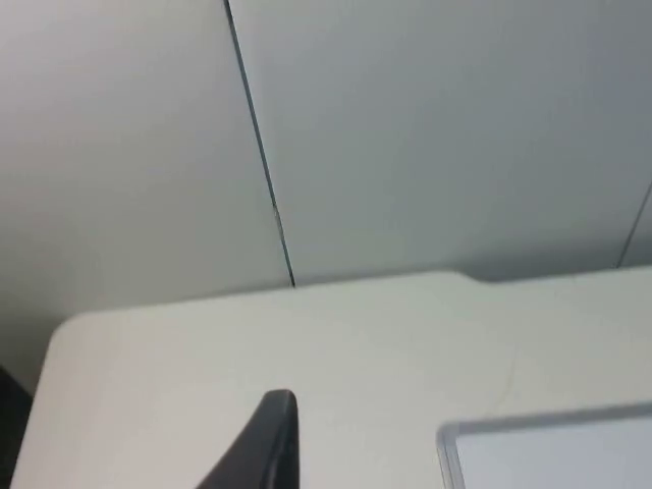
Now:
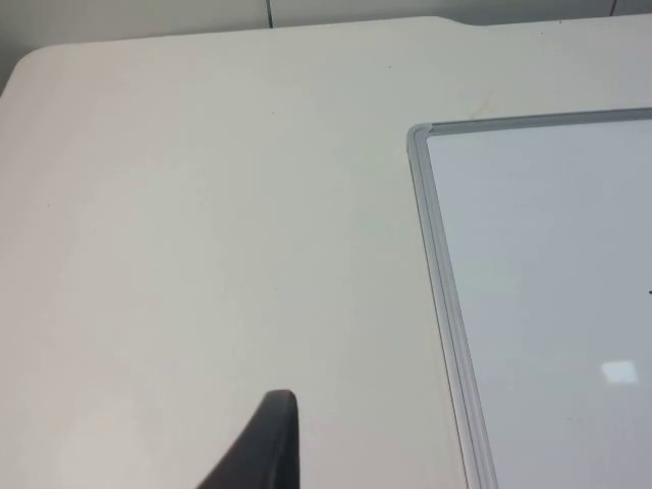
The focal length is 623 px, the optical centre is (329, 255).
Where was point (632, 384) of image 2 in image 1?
out of view
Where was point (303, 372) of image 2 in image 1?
out of view
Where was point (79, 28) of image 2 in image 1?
[113, 302]
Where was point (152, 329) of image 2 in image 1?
out of view
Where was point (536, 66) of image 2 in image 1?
[552, 339]
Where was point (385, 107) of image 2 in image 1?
[411, 396]
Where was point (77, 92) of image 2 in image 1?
[116, 383]
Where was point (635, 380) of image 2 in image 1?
out of view
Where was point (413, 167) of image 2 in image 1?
[444, 482]
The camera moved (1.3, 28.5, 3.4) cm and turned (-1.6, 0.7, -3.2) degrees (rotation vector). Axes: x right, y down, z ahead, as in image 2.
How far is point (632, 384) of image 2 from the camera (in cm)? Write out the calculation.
Same point in image 1: out of view, so can't triangulate
Estimated depth ≈ 42.0 cm
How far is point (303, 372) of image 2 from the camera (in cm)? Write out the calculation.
Same point in image 1: out of view, so can't triangulate
Estimated depth ≈ 44.2 cm
